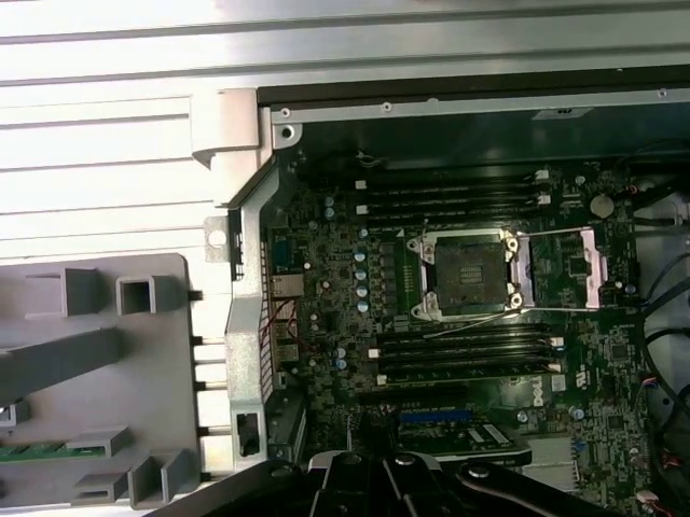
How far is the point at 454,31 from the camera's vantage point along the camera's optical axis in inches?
14.84

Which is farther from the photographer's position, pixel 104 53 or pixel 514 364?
pixel 104 53

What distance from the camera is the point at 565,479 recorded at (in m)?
0.345

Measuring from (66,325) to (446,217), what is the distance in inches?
13.39

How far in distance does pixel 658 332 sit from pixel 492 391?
6.14 inches

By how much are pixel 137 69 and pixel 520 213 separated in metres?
0.359

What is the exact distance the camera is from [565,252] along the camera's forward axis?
14.10 inches

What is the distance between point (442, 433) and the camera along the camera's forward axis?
316 mm

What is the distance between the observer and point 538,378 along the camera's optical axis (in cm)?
35.5

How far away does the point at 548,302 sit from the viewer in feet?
1.171

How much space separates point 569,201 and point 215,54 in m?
0.336

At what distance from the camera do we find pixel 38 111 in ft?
1.245

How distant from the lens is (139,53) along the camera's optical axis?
380 mm

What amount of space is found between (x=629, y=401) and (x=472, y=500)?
1.089 feet

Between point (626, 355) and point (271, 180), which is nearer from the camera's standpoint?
point (271, 180)

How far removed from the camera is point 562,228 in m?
0.359

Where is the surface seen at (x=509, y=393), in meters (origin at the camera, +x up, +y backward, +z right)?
(-0.108, -0.354, 0.138)

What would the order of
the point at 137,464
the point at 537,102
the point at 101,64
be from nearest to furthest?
the point at 537,102, the point at 137,464, the point at 101,64

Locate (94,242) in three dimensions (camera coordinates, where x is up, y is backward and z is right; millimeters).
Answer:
(19, -376, -221)

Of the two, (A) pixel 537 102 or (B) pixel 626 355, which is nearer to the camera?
(A) pixel 537 102

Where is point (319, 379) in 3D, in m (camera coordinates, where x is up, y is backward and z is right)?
(-0.096, -0.354, -0.020)

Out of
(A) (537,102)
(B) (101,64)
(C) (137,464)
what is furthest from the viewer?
(B) (101,64)

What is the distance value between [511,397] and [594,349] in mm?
81
